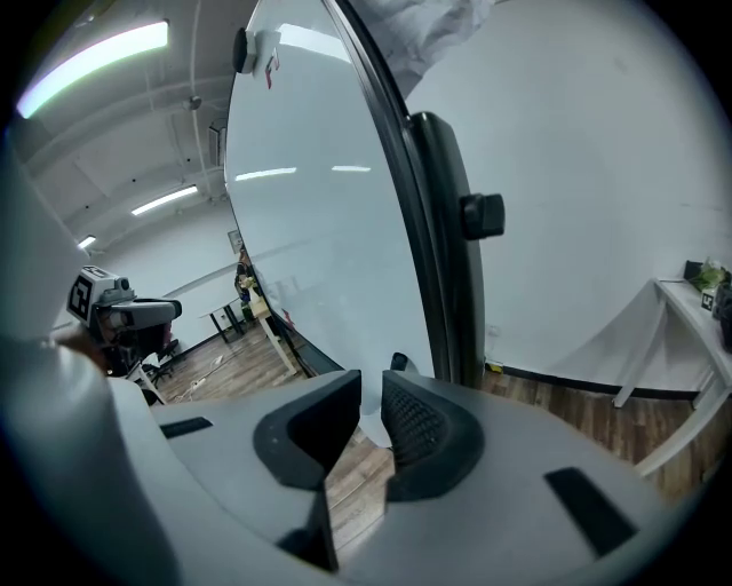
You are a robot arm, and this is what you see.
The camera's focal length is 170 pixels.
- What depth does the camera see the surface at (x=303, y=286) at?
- ~32.6 cm
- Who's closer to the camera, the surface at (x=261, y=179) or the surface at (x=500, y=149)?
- The surface at (x=261, y=179)
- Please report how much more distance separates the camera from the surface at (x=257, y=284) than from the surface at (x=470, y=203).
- ~96.5 cm
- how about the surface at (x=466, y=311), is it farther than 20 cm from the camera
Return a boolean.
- False
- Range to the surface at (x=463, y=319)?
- ~9.6 cm
